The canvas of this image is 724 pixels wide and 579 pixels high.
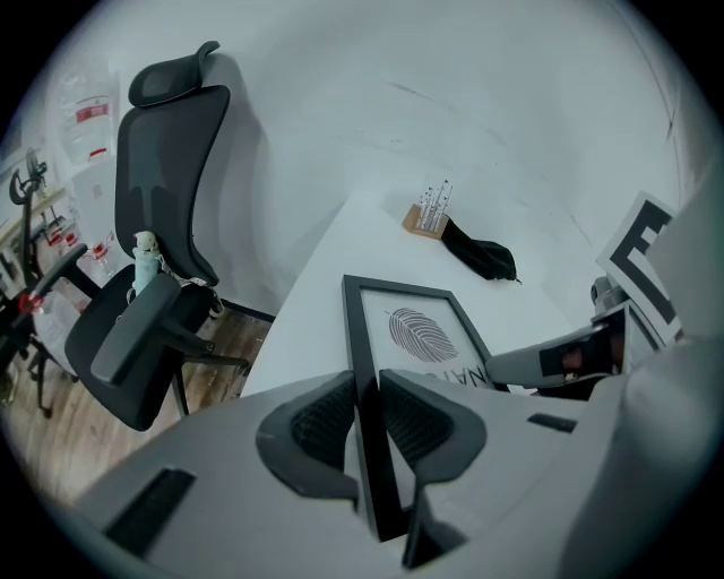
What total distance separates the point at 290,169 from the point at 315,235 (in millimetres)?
215

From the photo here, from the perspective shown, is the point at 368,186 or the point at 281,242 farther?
the point at 281,242

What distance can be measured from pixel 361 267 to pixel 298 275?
0.499 meters

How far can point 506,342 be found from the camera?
207 millimetres

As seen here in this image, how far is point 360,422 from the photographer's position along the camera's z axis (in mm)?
98

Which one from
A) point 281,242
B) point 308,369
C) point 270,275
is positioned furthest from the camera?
point 270,275

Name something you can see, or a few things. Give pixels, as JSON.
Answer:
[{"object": "black office chair", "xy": [170, 153]}]

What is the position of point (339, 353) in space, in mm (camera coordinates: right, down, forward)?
(-18, 52, 129)

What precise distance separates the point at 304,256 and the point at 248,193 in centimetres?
28.4

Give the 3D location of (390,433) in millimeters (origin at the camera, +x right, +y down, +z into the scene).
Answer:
(19, 98, 93)

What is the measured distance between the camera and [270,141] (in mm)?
349

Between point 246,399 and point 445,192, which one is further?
point 445,192

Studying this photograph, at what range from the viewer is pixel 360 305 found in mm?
154

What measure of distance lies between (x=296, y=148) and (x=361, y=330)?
0.497 m

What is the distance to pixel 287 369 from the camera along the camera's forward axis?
10.7 cm

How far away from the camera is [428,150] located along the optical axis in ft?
1.142

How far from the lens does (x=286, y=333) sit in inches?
4.94

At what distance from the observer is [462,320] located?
18.0 cm
